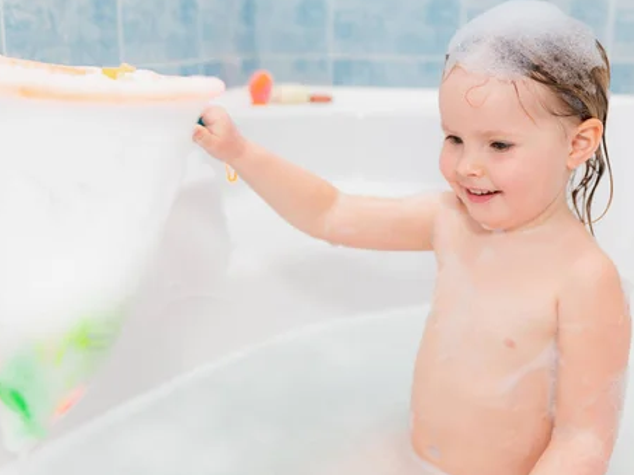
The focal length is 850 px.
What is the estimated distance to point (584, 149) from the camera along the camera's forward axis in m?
0.84

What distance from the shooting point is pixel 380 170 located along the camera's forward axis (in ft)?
5.30

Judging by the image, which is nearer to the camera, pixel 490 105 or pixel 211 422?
pixel 490 105

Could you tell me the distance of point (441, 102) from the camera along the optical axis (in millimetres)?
826

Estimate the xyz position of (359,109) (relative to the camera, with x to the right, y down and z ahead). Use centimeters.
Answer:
(8, -25, 164)

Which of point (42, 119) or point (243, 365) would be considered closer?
point (42, 119)

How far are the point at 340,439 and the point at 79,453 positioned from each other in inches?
12.8

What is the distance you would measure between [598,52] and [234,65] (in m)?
1.31

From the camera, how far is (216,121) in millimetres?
877

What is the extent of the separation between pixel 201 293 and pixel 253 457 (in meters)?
0.30

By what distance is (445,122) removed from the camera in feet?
2.70

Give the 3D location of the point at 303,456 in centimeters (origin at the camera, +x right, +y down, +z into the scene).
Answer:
(-2, 27, 106)

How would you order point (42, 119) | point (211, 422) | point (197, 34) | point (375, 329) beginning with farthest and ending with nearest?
1. point (197, 34)
2. point (375, 329)
3. point (211, 422)
4. point (42, 119)

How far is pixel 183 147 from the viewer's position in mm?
737

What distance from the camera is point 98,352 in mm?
736

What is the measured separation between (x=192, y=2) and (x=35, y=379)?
129 cm

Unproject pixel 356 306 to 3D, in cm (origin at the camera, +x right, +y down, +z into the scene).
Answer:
(7, 12, 145)

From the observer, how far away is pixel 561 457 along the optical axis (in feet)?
2.72

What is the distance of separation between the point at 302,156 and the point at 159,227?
2.86ft

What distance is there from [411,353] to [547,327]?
0.49 metres

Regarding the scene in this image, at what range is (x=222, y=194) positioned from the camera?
1.38m

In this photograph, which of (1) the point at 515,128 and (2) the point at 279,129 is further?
(2) the point at 279,129

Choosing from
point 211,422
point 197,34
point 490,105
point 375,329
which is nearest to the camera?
point 490,105
